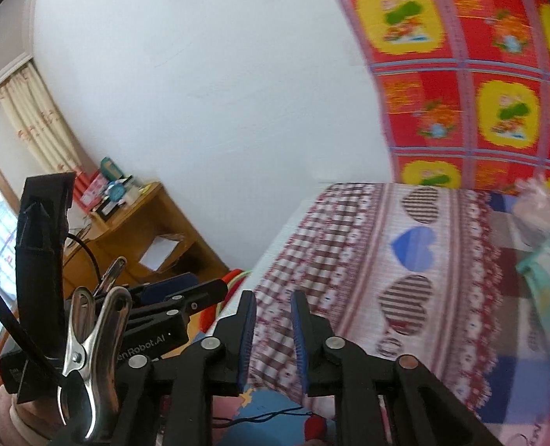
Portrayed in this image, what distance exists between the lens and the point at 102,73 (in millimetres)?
610

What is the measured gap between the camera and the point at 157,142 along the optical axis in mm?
796

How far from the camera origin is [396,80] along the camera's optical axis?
0.274 m

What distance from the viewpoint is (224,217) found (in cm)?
94.3

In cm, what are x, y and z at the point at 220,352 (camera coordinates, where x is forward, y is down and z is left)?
(7.3, 4.5, 1.9)

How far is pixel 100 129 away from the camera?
0.999m

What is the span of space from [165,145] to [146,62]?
13.09 inches

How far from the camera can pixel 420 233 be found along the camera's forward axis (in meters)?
0.319

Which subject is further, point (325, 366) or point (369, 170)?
point (369, 170)

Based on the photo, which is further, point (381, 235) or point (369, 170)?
point (369, 170)

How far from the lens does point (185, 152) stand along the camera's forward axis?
2.437 feet

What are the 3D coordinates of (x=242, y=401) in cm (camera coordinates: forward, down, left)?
(89.5, 83.8, 15.7)

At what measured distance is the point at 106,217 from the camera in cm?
113.3

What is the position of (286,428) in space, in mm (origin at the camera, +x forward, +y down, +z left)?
(738, 863, -50)

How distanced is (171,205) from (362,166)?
38.49 inches

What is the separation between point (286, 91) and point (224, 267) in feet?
3.933

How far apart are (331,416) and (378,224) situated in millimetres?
293

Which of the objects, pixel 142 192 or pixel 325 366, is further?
pixel 142 192

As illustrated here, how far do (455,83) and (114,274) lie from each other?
47.1 centimetres

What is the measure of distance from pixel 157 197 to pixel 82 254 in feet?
2.731

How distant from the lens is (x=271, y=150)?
54.8cm

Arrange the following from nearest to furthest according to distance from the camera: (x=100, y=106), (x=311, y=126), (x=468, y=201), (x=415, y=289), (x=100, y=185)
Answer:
(x=415, y=289)
(x=468, y=201)
(x=311, y=126)
(x=100, y=106)
(x=100, y=185)

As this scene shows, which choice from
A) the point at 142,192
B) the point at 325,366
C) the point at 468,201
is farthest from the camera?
the point at 142,192
